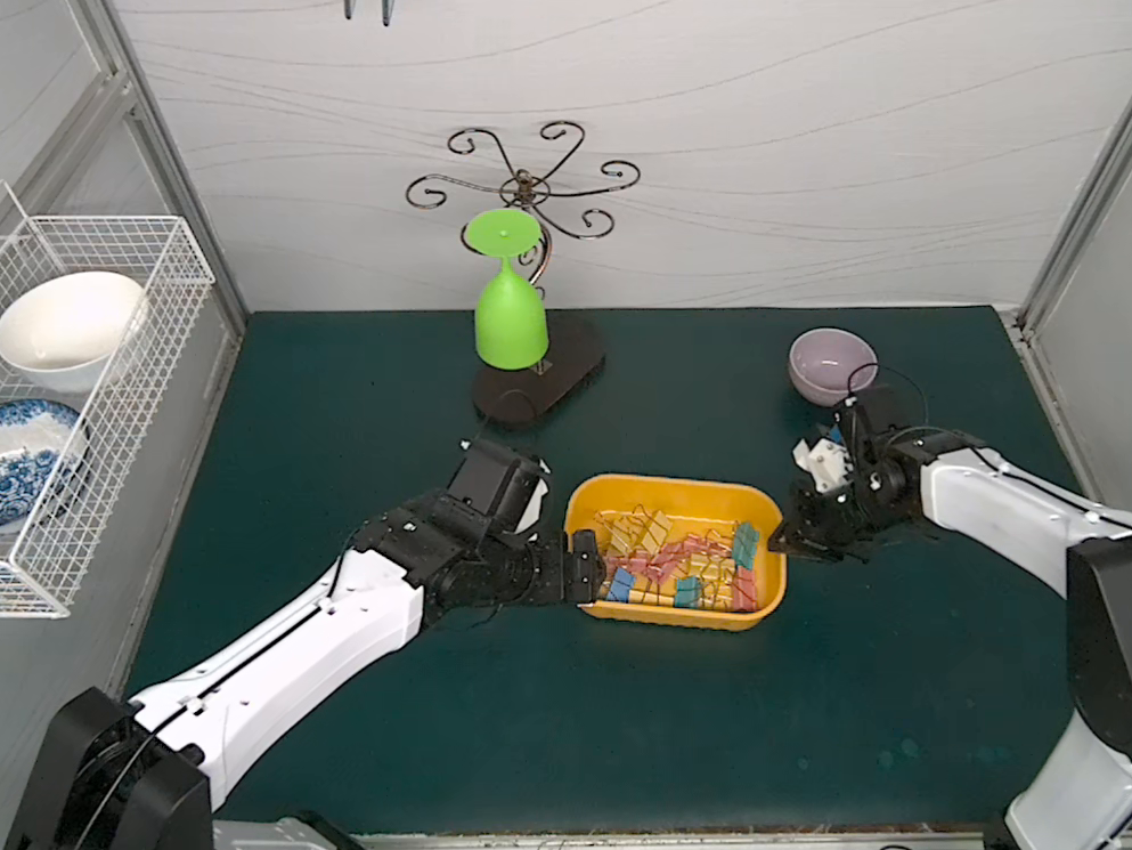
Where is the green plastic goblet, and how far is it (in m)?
(512, 313), 0.914 m
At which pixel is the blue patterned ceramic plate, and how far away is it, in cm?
(13, 462), 66.6 cm
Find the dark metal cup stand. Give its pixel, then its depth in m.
(577, 354), 1.183 m
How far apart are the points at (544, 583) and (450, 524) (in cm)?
13.0
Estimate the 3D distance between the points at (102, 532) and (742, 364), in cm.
81.0
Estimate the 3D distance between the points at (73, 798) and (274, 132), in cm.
80.6
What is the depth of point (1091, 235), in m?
1.132
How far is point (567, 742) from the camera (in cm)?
85.1
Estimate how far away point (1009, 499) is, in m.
0.607
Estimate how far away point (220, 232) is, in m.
1.137
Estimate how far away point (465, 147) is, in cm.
96.1
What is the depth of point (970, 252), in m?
1.190
